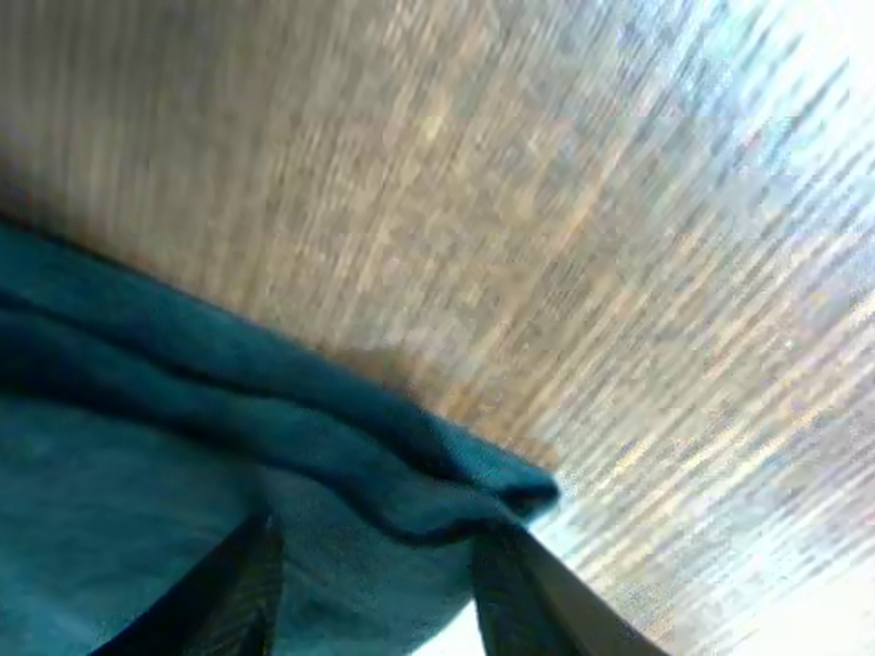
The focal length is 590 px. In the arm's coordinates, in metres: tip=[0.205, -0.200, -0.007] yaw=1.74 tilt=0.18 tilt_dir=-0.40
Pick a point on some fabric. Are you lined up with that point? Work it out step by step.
Fabric: pixel (61, 420)
Going straight down, the gripper lands at: (376, 542)
Error right in the image ≈ -0.044 m
Error up in the image ≈ 0.025 m
Image right, in the arm's axes = (cos(yaw), sin(yaw)) = (cos(1.74), sin(1.74)) = (-0.168, 0.986)
Image up, in the arm's axes = (-sin(yaw), cos(yaw)) = (-0.986, -0.168)
Move = error right · image right + error up · image up = -0.044 · (-0.168, 0.986) + 0.025 · (-0.986, -0.168) = (-0.017, -0.048) m
New position = tip + move = (0.205, -0.200) + (-0.017, -0.048) = (0.188, -0.248) m
Length of the move = √((-0.017)² + (-0.048)²) = 0.051 m
Lined up (within 0.02 m)? 0.051 ≥ 0.02, so no
